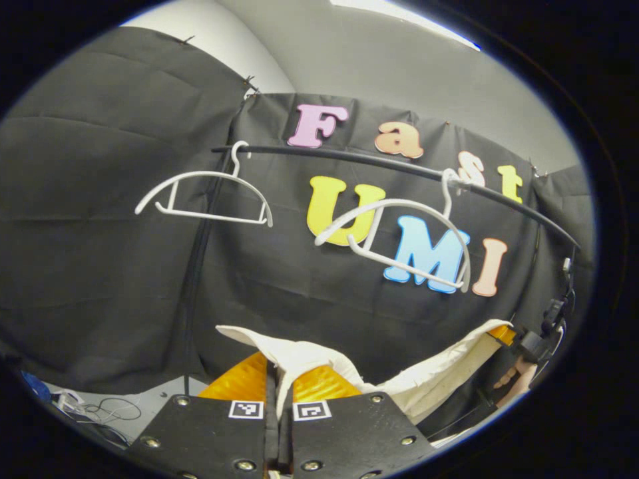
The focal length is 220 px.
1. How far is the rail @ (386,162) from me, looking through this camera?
~0.365 metres
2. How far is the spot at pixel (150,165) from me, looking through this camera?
~0.630 metres
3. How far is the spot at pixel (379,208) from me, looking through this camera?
~0.270 metres
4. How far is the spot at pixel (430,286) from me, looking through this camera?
~0.786 metres
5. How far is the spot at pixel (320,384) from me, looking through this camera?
~0.088 metres
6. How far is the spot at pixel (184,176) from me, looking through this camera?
~0.329 metres
